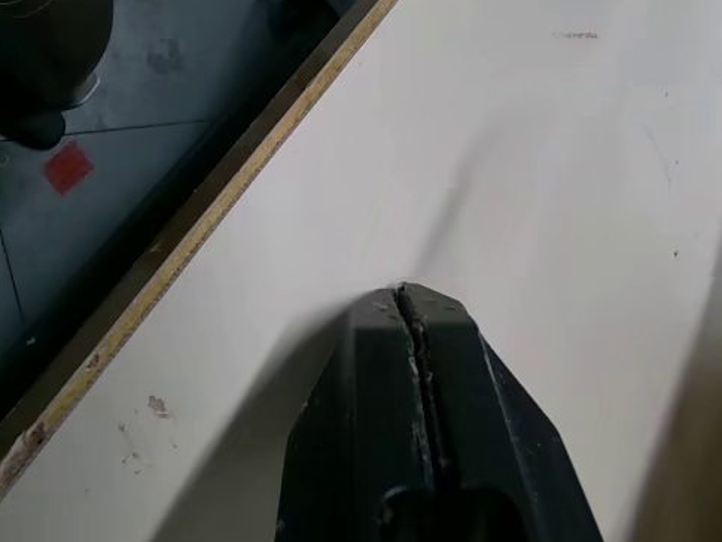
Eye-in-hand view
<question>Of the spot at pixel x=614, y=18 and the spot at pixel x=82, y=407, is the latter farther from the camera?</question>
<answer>No</answer>
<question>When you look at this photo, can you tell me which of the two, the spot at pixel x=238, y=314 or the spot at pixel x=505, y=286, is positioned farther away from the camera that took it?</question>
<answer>the spot at pixel x=505, y=286</answer>
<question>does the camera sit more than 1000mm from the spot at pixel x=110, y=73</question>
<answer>No</answer>
